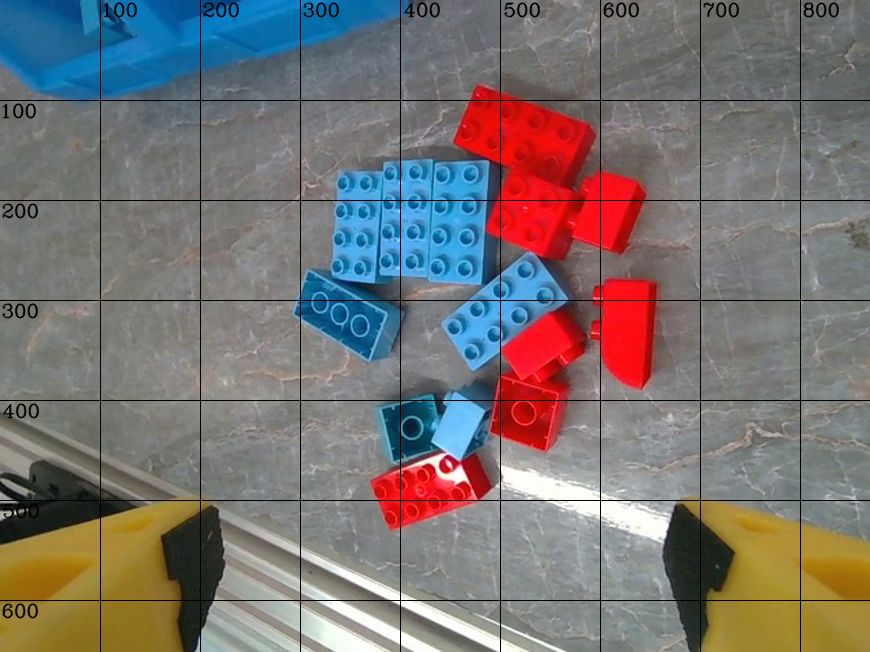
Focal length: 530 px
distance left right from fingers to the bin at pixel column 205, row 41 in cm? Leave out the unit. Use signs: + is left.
+14.0
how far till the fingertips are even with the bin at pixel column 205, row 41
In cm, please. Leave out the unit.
28.7
